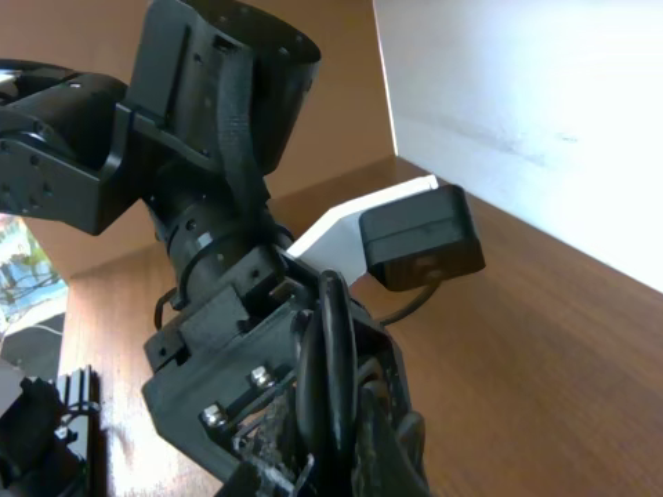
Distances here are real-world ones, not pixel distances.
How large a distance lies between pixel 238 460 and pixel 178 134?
0.13m

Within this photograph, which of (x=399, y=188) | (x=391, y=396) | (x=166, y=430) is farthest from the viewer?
(x=391, y=396)

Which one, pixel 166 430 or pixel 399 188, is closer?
pixel 166 430

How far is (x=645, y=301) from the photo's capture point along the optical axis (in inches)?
23.16

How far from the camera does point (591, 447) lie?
445 mm

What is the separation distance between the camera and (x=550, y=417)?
0.48 meters

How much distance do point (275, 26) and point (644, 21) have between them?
503mm

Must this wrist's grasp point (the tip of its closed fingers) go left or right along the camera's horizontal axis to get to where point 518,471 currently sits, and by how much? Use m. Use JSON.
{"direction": "right", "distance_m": 0.185}

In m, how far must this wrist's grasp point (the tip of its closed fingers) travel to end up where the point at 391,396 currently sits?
0.12

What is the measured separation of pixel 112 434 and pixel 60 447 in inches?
3.99

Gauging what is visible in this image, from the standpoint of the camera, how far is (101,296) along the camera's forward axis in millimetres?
862

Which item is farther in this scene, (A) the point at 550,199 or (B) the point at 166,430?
(A) the point at 550,199

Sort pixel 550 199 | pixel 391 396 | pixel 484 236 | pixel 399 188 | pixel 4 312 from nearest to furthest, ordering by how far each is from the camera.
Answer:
pixel 399 188 → pixel 391 396 → pixel 550 199 → pixel 484 236 → pixel 4 312

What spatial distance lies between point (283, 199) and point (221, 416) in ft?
3.07

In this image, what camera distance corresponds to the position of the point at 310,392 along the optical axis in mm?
83

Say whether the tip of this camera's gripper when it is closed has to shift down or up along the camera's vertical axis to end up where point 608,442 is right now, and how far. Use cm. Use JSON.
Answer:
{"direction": "down", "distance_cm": 16.2}

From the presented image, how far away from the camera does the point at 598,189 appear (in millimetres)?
629

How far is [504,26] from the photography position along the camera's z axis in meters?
0.68

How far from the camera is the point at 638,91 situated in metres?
0.53

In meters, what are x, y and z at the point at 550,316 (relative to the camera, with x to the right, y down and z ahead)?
(0.295, 0.092, 0.599)

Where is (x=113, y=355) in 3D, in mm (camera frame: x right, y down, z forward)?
(-344, 169, 710)

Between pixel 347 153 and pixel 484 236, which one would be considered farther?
pixel 347 153

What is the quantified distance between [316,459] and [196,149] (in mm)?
152

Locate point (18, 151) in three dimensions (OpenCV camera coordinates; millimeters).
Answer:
(-138, -43, 197)

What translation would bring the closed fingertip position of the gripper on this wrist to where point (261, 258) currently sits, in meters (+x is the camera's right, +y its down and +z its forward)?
(-0.026, -0.031, 0.066)

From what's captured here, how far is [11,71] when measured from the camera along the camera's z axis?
23.8 centimetres

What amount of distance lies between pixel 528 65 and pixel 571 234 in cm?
27.0
